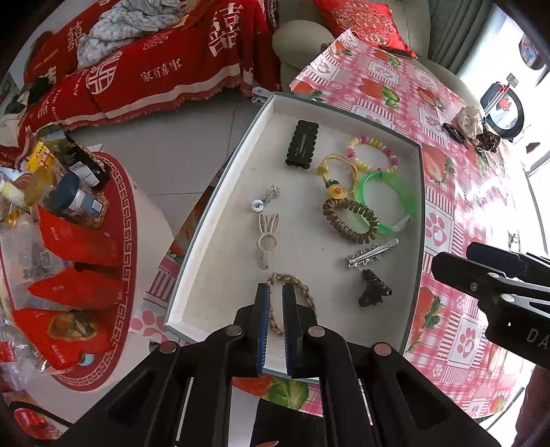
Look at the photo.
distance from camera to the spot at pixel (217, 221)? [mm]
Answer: 209 mm
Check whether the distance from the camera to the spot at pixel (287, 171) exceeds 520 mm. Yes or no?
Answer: no
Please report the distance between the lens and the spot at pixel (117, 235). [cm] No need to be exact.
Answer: 40 cm
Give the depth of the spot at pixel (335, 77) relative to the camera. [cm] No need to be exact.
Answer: 31 cm
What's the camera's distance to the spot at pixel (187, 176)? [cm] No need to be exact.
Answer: 84 cm
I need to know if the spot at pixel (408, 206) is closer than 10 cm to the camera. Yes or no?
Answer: no
